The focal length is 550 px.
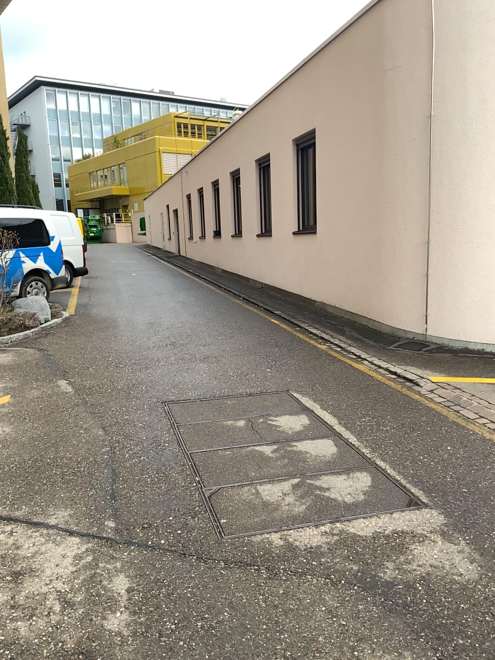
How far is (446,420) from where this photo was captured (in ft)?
14.6

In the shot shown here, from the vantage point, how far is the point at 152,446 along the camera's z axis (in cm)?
393

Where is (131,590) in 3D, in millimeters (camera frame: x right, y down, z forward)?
(-492, 1146, 2352)

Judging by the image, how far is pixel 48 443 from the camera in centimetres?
392

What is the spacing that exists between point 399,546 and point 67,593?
5.08ft

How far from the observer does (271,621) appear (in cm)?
218

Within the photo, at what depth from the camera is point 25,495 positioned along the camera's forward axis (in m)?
3.17

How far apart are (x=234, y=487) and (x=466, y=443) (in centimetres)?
182

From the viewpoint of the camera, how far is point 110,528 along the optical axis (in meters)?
2.83

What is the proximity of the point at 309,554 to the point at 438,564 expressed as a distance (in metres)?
0.59

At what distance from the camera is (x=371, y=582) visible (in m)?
2.41

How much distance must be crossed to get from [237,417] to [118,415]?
3.21ft

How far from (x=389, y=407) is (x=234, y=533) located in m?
2.34

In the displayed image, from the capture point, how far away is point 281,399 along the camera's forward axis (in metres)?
4.89

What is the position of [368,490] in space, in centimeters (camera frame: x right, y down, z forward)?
(72, 99, 326)

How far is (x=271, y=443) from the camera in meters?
3.95

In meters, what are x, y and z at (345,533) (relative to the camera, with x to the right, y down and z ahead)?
(0.50, 1.07, 2.79)
